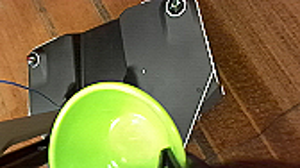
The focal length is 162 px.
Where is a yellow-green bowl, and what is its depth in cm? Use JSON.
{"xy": [113, 127], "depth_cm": 16.4}
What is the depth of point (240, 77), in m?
0.64
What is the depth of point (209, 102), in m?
0.40
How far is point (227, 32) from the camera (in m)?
0.65
